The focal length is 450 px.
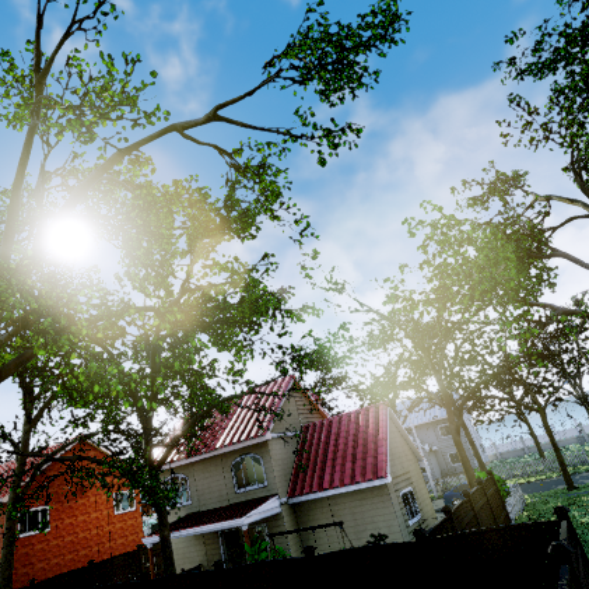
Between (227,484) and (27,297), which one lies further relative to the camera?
(227,484)

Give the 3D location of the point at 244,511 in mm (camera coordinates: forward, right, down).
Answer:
(20320, -2336, 9609)

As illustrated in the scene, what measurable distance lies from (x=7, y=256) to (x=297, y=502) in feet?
56.9

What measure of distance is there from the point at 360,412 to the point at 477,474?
351 inches

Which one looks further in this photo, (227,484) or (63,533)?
(63,533)

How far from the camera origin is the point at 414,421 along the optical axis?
55.4 m

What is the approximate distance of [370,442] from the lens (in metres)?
22.6

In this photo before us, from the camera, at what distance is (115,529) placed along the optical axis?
31397 mm

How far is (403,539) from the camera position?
20.2m

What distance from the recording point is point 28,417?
2597cm

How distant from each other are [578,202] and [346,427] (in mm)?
15428

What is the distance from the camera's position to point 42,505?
27605 mm

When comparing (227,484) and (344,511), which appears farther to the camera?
(227,484)

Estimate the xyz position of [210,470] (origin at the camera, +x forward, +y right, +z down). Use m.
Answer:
(24.23, -4.60, 9.41)

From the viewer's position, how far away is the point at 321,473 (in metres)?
22.7

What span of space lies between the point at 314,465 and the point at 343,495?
2.25m

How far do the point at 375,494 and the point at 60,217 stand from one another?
18.2 meters

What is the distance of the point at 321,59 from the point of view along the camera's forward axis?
1868cm

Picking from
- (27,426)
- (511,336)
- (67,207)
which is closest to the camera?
(511,336)

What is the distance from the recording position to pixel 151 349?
1653 centimetres

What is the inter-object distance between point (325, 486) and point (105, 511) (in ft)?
60.8

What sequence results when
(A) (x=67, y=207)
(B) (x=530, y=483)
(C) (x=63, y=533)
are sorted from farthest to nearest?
(B) (x=530, y=483), (C) (x=63, y=533), (A) (x=67, y=207)

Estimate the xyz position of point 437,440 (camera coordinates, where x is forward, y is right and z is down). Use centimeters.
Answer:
(5405, 1617, 1668)
